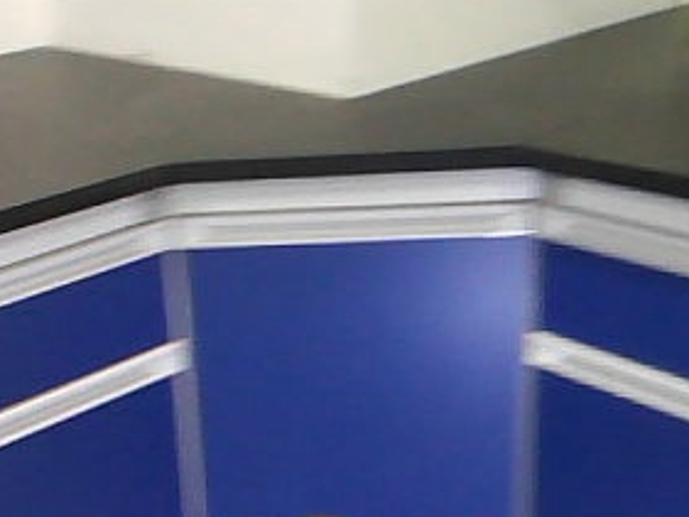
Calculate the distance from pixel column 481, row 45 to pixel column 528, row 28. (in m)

0.093 m.

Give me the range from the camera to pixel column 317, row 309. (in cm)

129.9 cm.

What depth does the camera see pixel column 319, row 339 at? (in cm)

131.3 cm.

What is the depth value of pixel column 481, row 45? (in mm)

1637 mm.

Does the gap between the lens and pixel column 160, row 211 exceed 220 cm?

No.

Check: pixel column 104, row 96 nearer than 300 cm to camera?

Yes.

